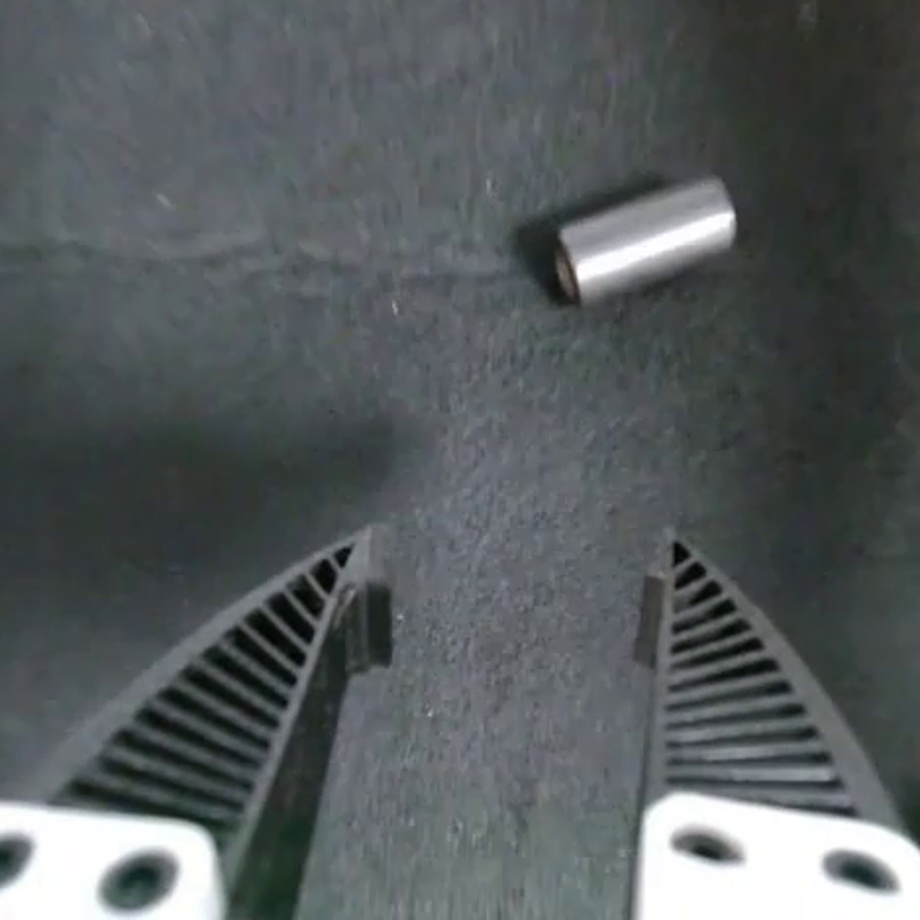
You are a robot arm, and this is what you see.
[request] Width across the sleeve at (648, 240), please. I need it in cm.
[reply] 1.7 centimetres.
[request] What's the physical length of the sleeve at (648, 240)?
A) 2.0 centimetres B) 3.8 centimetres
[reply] B
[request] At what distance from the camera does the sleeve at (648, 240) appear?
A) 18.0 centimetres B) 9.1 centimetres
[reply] A
